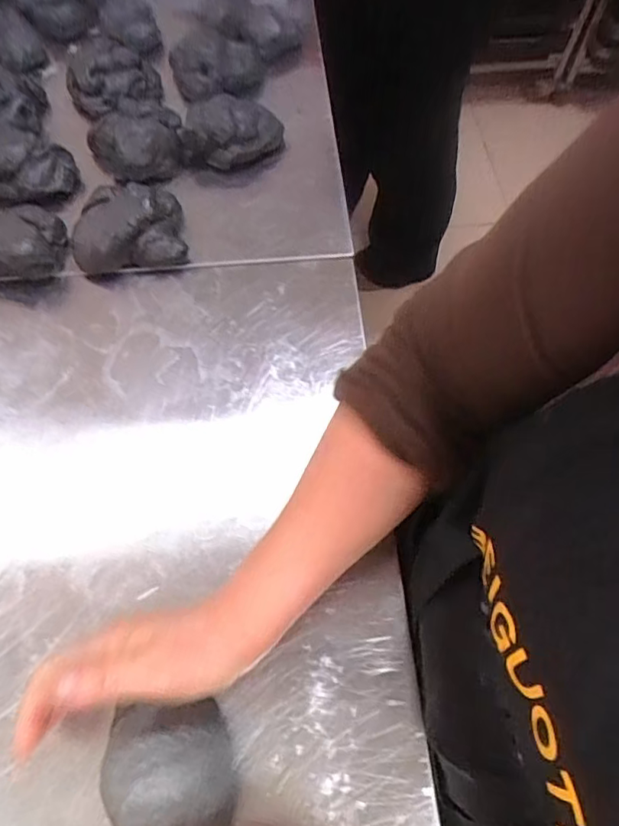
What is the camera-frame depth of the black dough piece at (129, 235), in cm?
52.6
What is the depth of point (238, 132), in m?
0.557
